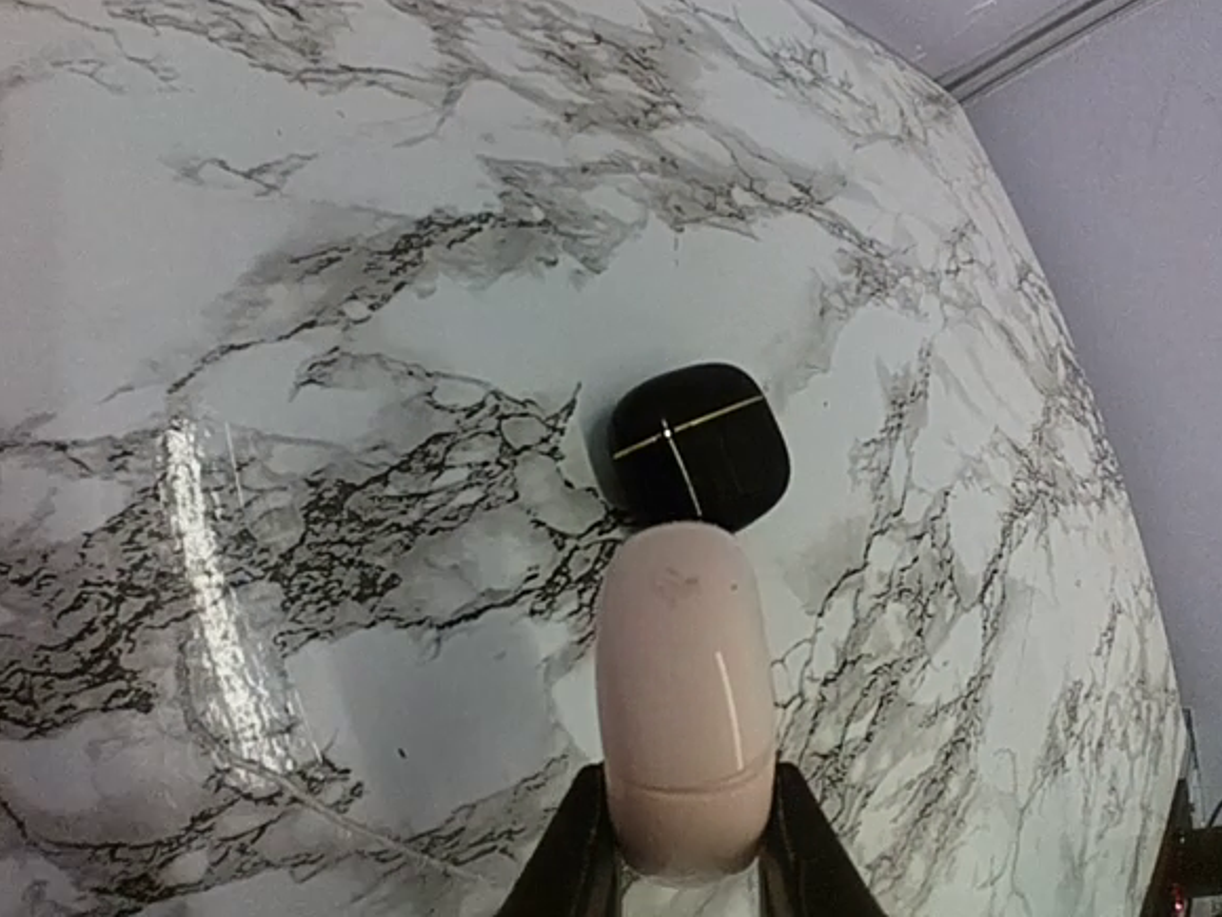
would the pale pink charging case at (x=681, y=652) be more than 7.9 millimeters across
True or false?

true

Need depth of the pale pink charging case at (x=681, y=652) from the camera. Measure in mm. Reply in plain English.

Depth: 74 millimeters.

